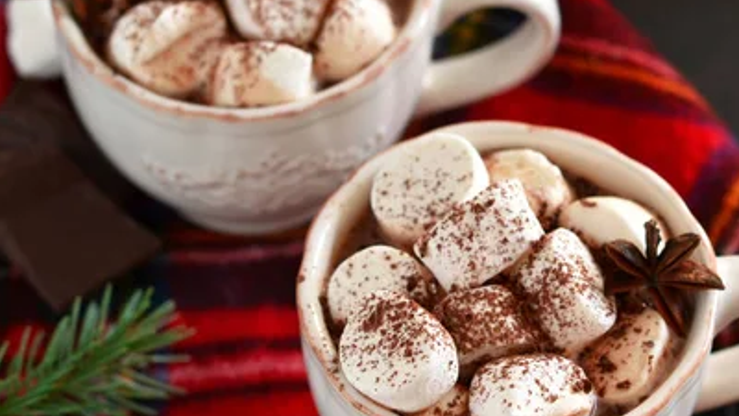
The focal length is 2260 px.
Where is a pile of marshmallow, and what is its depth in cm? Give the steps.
Position in the image: (492, 298)
Endpoints: (374, 217), (651, 391)
Size in pixels = √((651 - 374)² + (391 - 217)²) = 327 px
Physical size ≈ 7.9 cm
Distance = focal length · physical size / size in pixels = 2260 · 7.9 / 327 = 54.6 cm
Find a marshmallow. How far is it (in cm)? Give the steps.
Position in the image: (398, 352)
Endpoints: (357, 305), (440, 398)
Size in pixels = √((440 - 357)² + (398 - 305)²) = 125 px
Physical size ≈ 2.9 cm
Distance = focal length · physical size / size in pixels = 2260 · 2.9 / 125 = 52.4 cm
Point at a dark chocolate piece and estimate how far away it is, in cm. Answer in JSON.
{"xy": [52, 222], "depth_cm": 64.2}
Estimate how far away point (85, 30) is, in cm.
61.8
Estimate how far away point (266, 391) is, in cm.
62.5
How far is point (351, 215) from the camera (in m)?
0.575
